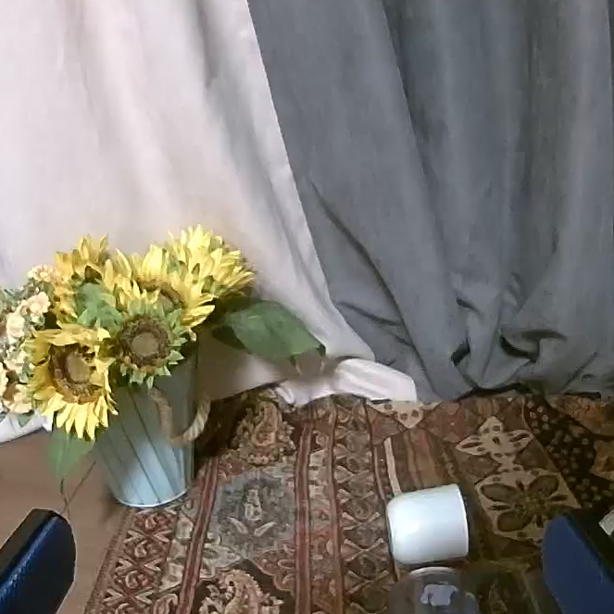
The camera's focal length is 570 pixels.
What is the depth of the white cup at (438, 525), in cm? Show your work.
Actual size ≈ 6.9 cm
Edges: (388, 533), (469, 521)
Size in pixels = sqrt((469 - 388)^2 + (533 - 521)^2) = 82 px
Depth = focal length * actual size / size in pixels = 570 * 6.9 / 82 = 48.0 cm
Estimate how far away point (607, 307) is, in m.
0.558
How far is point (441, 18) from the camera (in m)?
0.448
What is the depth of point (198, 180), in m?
0.556
